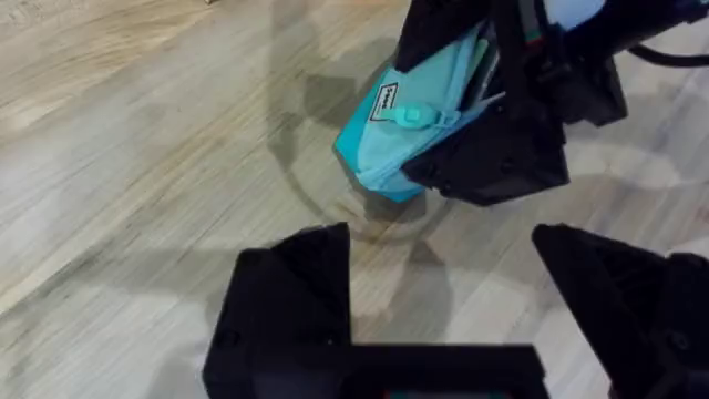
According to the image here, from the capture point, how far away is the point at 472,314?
339 mm

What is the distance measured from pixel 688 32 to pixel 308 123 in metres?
0.499

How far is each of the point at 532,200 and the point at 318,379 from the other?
341mm

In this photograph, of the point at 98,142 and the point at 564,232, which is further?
the point at 98,142

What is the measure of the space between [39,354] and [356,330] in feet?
0.678

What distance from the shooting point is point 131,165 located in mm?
289

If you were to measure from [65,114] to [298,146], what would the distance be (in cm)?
16.5

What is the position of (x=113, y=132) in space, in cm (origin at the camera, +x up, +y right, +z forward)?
(5.1, -17.1, 29.0)

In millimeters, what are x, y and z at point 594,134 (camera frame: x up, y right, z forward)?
(72, 252, 419)

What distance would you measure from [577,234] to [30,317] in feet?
1.023

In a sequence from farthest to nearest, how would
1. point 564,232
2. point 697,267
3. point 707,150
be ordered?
point 707,150
point 564,232
point 697,267

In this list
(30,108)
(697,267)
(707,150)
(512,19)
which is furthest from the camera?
(707,150)

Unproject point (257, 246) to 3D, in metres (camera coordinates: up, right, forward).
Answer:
(-0.032, -0.070, 0.303)

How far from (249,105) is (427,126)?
0.481ft

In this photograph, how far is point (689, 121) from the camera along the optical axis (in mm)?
464

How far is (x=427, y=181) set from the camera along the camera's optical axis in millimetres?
263

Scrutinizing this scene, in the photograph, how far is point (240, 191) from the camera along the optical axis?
1.007ft

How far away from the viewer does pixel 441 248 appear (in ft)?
1.128

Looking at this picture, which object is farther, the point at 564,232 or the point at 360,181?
the point at 360,181

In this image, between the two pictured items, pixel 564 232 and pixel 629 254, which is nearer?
pixel 629 254

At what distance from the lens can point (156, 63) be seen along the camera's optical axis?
0.309 metres

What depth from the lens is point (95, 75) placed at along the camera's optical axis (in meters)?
0.295

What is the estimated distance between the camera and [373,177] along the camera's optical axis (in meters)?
0.295
